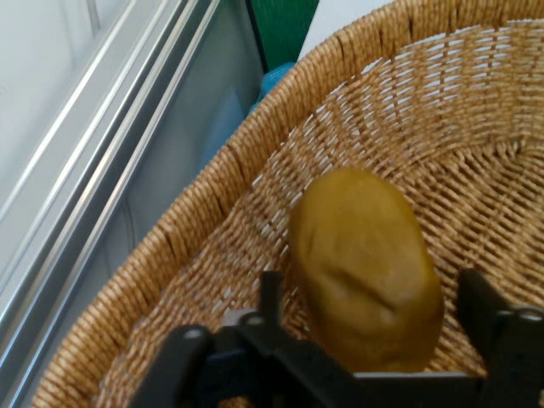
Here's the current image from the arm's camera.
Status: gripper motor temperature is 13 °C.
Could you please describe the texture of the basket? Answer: The basket has a woven, wicker-like texture.
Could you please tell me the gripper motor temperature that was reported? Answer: The reported gripper motor temperature is 13 °C.
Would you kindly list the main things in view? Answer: A potato-like object, a basket, black gripper fingers and metallic rails.
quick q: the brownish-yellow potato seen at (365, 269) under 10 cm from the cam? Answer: No.
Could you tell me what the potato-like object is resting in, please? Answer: It is resting inside a brown basket.
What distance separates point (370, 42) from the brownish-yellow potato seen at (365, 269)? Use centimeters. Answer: 11 cm.
